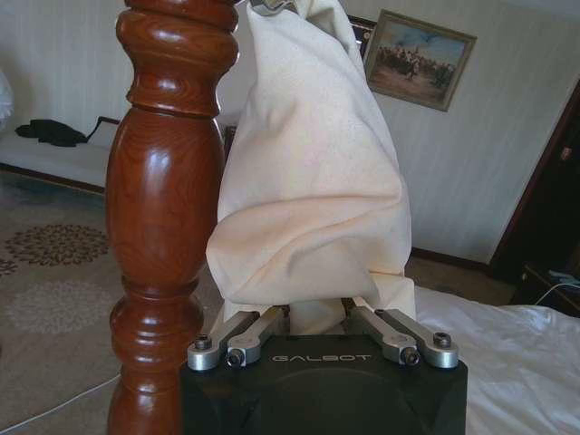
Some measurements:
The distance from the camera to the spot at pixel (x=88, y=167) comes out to 2.69m.
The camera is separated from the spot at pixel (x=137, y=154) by 0.22m.
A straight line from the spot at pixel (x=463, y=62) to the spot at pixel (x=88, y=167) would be 3.14m long.
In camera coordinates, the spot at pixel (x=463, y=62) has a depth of 2.98m.
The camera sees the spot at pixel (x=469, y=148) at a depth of 3.24m.
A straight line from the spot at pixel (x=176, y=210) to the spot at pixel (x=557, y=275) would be 2.58m long.
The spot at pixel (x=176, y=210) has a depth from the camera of 0.24m.
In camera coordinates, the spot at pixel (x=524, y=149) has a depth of 3.23m.
